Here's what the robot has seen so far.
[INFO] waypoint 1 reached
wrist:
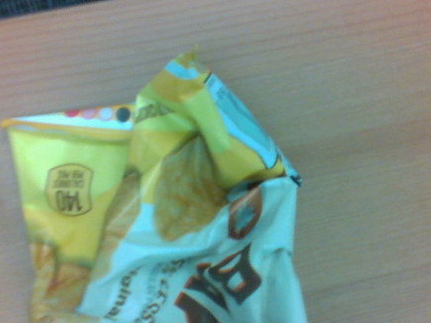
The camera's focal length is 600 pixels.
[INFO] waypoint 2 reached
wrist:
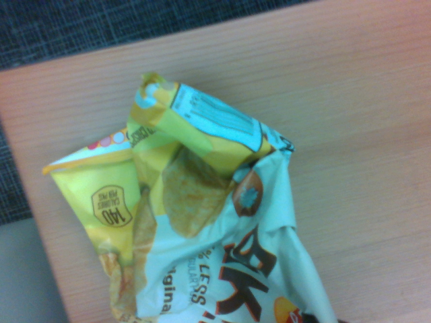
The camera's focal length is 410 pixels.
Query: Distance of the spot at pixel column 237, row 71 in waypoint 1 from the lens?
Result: 8.8 inches
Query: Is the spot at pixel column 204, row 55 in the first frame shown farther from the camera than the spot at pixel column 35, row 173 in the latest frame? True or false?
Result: true
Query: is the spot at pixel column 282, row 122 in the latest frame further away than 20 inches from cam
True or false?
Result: false
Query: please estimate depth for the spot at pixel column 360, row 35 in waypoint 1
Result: 9.0 inches
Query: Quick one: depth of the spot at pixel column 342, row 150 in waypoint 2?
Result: 7.9 inches
